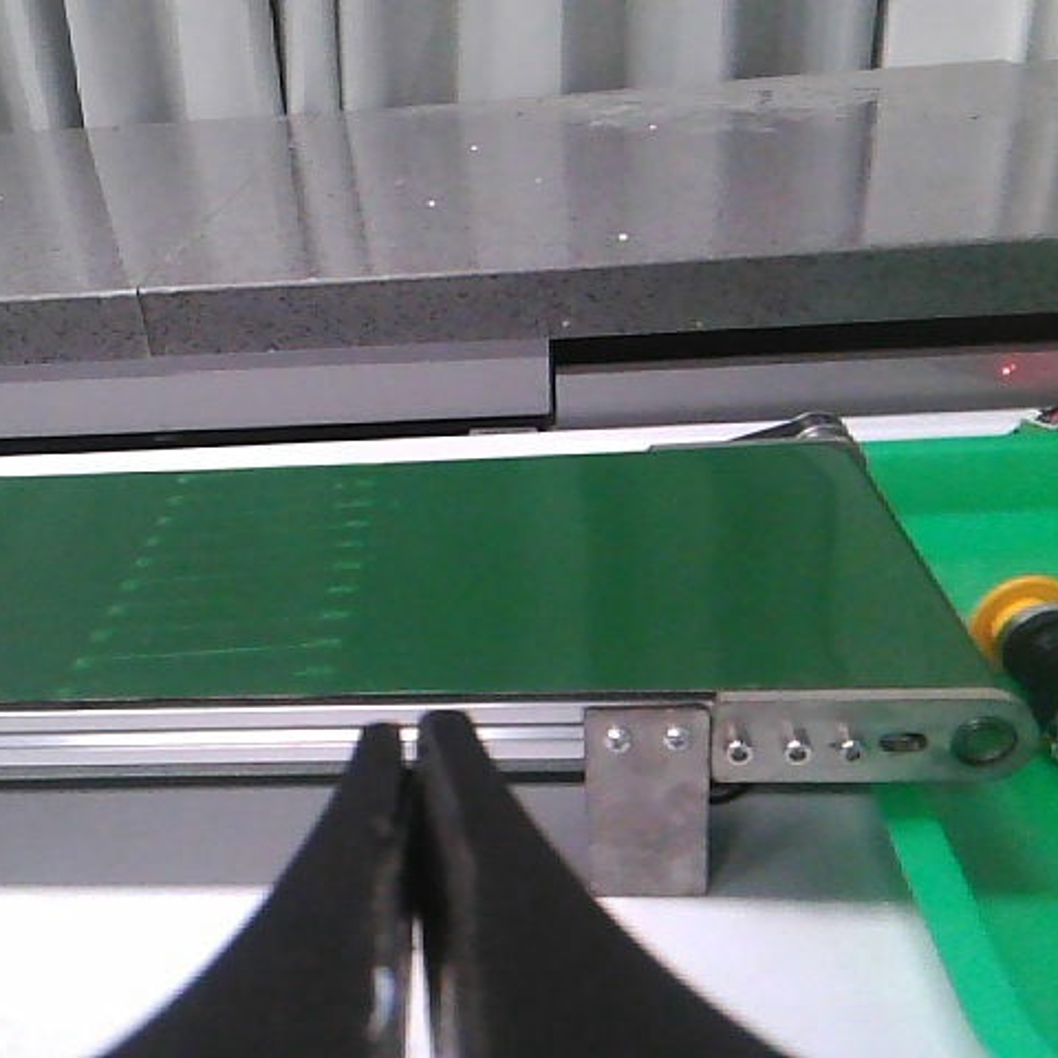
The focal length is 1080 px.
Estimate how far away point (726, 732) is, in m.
0.285
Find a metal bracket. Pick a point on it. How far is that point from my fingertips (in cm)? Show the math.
Where the fingertips would meet: pixel (426, 799), depth ≈ 11.7 cm
Metal bracket: pixel (644, 750), depth ≈ 29.2 cm
Forward = object depth − fingertip depth = 29.2 − 11.7 = 17.5 cm
Right of the fingertips ≈ 6.0 cm
Down from the fingertips ≈ 3.4 cm
Total distance = √(forward² + right² + down²) = √(17.5² + 6.0² + 3.4²) = 18.8 cm
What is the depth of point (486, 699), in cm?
29.6
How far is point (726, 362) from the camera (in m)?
0.582
